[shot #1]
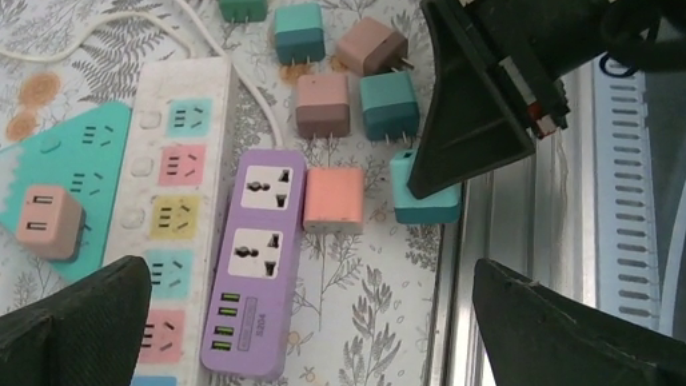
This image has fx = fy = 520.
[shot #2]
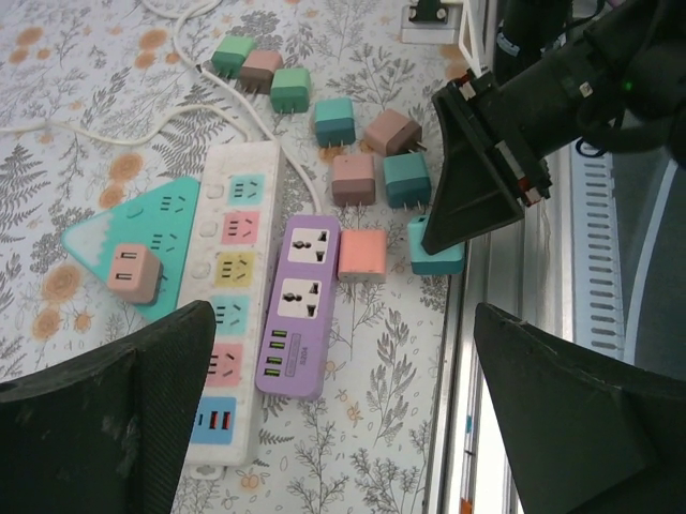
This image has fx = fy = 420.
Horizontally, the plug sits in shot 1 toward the left.
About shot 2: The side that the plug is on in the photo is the left.
